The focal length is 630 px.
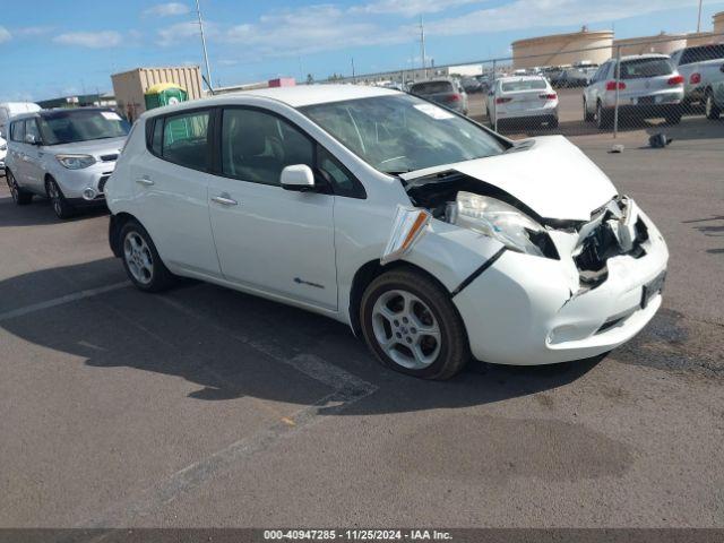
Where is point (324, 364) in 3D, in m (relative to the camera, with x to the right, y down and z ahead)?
(-0.25, 0.62, 4.19)

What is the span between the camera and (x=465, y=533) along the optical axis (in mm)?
2600

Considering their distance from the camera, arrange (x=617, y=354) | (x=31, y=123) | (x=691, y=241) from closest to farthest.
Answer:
(x=617, y=354) → (x=691, y=241) → (x=31, y=123)

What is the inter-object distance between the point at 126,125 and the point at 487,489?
10.8 m

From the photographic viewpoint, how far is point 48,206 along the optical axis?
40.8 ft

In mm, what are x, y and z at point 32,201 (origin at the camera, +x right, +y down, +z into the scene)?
(-6880, -1452, 13203)

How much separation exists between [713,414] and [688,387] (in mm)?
297

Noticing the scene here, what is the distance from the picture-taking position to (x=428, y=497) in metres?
2.82

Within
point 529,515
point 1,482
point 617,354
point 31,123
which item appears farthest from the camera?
point 31,123

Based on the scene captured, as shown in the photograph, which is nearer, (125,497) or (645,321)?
(125,497)

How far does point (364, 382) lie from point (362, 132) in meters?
1.68

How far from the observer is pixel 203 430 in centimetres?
353

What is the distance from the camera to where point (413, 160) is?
13.8 ft

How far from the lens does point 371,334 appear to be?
3994 mm

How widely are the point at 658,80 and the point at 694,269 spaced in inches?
455

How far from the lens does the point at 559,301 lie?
3299mm

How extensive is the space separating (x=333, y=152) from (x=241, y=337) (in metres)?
1.62

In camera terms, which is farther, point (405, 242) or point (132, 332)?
point (132, 332)

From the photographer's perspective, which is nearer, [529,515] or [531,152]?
[529,515]

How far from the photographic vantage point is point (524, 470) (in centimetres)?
296

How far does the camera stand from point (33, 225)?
10352mm

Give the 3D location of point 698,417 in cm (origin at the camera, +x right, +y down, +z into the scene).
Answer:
(172, 75, 323)

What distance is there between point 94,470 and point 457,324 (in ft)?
6.75
